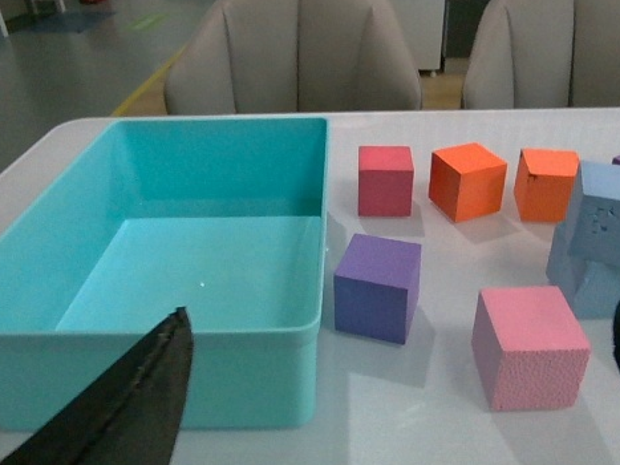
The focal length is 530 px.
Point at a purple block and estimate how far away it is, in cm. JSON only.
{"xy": [376, 277], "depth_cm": 40.6}
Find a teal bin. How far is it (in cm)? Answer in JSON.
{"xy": [194, 214], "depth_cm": 59.7}
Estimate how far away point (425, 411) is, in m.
0.38
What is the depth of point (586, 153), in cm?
72.5
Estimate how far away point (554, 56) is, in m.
1.04
